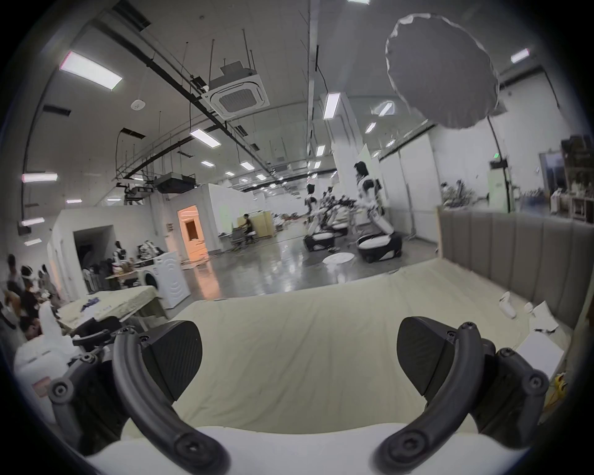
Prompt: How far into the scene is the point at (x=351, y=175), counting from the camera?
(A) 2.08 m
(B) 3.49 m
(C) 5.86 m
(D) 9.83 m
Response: C

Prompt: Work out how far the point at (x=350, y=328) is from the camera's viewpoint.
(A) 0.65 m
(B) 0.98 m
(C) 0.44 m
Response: A

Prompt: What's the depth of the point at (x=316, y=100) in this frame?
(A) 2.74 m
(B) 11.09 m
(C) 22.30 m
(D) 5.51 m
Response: D

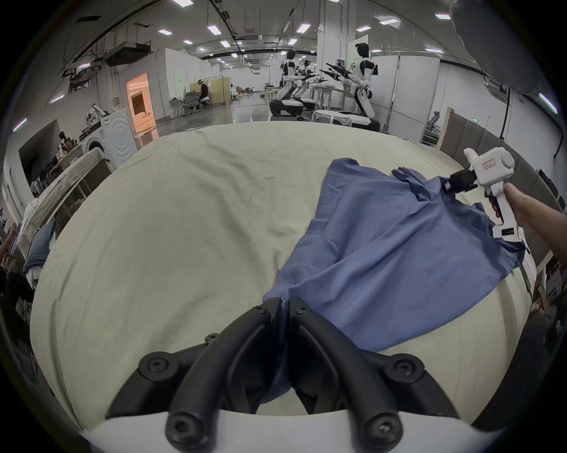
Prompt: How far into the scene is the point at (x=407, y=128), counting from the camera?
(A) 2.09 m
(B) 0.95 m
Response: A

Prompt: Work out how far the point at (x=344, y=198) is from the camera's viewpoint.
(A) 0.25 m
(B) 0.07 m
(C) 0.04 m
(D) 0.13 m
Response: A

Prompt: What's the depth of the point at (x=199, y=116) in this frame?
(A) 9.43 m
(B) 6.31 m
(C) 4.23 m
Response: C

